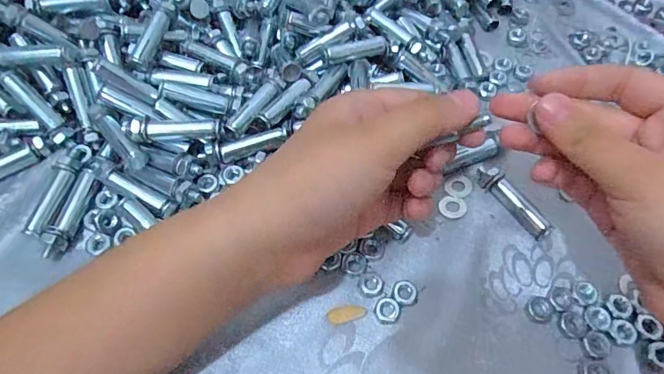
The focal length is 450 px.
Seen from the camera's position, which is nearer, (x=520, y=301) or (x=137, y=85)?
(x=520, y=301)

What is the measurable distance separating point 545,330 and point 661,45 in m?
0.24

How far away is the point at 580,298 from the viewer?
250 mm

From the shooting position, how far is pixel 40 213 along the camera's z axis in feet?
0.86

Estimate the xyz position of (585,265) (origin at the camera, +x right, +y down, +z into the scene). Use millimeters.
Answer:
(146, 45, 262)

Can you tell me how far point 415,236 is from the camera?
26.8 centimetres

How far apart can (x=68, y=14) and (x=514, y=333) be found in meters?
0.34

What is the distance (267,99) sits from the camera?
287 mm

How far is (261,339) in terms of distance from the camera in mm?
238

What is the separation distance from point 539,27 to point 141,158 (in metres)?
0.31

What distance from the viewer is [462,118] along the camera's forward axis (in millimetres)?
192

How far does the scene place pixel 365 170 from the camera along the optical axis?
0.17 m

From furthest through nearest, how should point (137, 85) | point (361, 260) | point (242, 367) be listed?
point (137, 85) > point (361, 260) > point (242, 367)

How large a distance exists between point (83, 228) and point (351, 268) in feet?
0.51

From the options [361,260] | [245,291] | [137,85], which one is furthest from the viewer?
[137,85]

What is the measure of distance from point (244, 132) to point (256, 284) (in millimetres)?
125

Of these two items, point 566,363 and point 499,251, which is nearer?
point 566,363

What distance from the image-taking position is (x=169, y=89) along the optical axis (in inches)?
11.18

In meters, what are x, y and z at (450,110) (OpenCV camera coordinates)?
(0.050, -0.032, 0.191)

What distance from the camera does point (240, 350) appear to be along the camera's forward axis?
235 mm

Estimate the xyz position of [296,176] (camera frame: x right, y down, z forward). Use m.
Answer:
(-0.014, -0.004, 0.175)

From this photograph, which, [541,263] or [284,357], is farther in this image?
[541,263]

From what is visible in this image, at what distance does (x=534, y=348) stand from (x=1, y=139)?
0.34 meters
